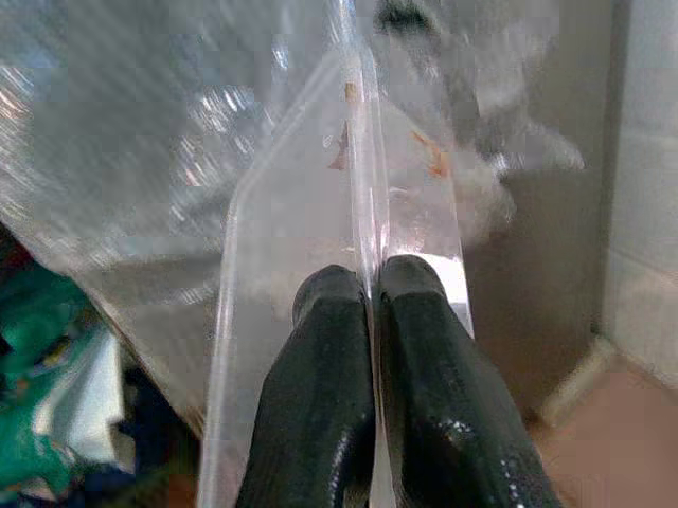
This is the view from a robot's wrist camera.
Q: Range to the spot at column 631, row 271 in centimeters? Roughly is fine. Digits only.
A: 66
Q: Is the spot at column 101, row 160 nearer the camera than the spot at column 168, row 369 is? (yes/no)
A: yes
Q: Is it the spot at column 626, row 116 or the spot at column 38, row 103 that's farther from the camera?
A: spot at column 626, row 116
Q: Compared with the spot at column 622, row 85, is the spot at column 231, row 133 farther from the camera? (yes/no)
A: no
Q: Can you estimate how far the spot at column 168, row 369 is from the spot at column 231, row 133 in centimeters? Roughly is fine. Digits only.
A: 19
